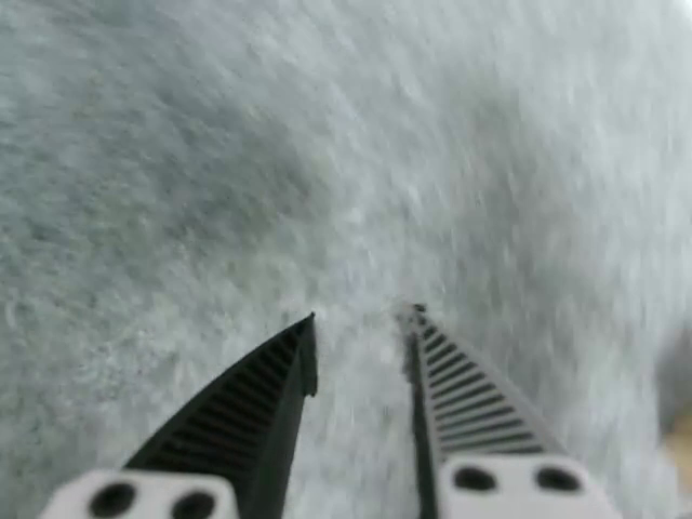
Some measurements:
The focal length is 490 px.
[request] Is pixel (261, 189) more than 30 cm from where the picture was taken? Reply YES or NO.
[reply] NO
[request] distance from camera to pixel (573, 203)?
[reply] It's about 26.0 cm away.
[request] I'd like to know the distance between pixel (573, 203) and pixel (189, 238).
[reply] About 19.8 cm, straight-line.
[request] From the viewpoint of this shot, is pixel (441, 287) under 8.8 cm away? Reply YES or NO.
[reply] NO
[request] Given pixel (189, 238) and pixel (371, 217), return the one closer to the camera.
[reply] pixel (189, 238)
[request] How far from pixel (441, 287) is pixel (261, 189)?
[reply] My estimate is 8.8 cm.
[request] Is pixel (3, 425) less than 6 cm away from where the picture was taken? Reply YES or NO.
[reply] NO
